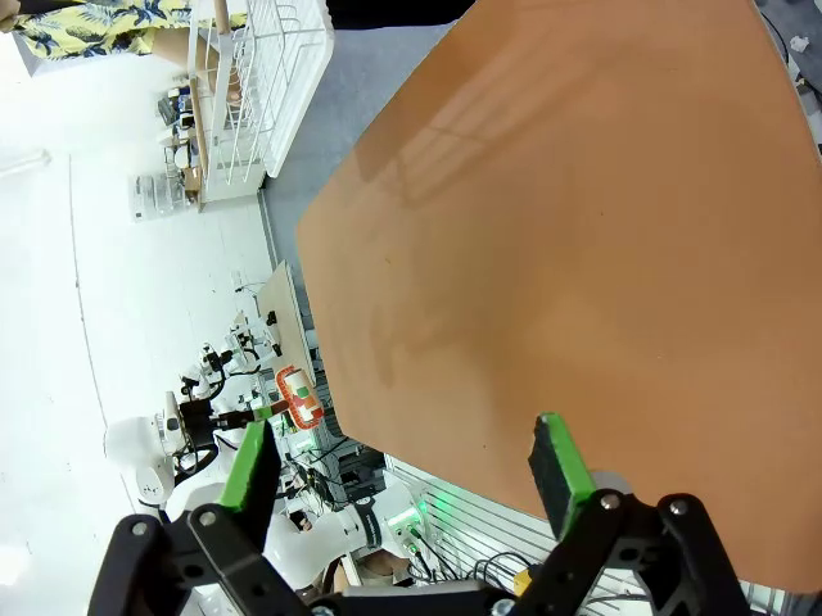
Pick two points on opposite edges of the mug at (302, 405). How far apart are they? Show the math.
Real span ≈ 13.7 cm
Edges: (286, 367), (313, 428)
Span in the image = √((313 − 286)² + (428 − 367)²) = 67 px
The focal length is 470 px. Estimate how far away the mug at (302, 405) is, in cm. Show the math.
Depth = focal length × real span ÷ span in the image = 470 × 13.7 ÷ 67 = 96.1 cm
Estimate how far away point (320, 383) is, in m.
2.233
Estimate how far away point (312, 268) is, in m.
1.156
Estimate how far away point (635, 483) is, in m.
0.382
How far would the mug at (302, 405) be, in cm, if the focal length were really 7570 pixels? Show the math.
Depth = focal length × real span ÷ span in the image = 7570 × 13.7 ÷ 67 = 1547.9 cm
